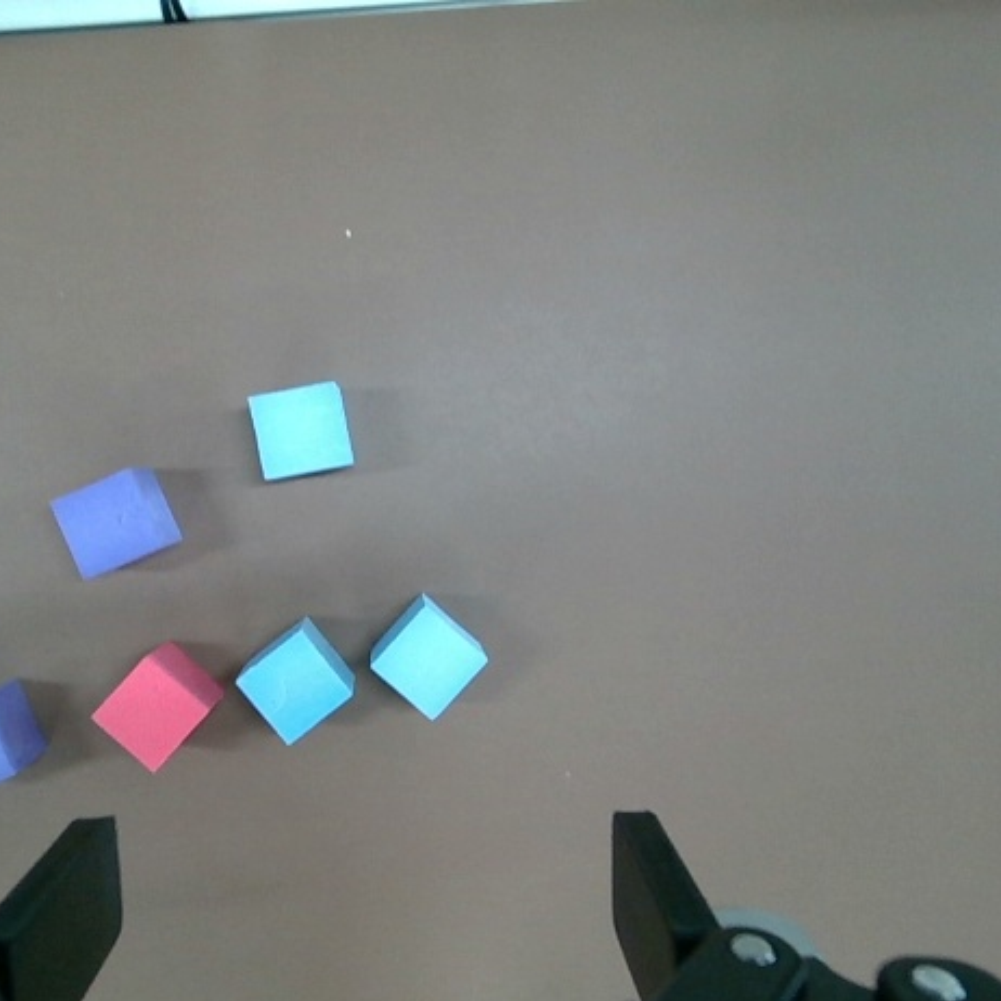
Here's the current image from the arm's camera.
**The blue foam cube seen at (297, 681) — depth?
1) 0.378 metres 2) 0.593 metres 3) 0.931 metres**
2

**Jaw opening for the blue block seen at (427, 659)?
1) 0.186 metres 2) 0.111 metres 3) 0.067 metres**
3

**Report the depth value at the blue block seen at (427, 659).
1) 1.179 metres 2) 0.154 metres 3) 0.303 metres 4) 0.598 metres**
4

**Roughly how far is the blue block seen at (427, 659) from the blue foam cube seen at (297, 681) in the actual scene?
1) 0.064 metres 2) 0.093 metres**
2

